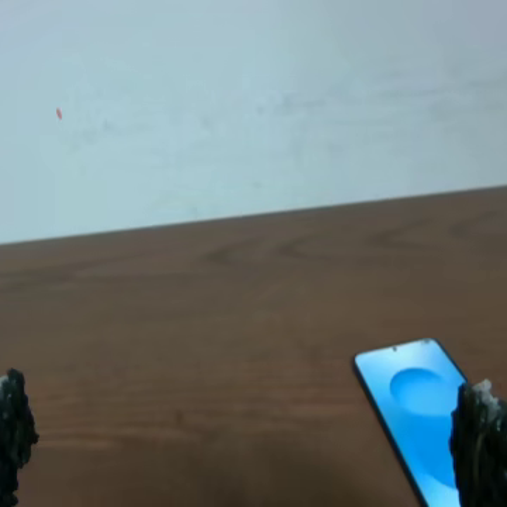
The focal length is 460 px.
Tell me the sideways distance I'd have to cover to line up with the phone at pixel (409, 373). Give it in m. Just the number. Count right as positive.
+0.126
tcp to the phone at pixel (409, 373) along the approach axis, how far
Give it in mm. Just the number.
206
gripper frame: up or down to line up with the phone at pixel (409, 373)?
down
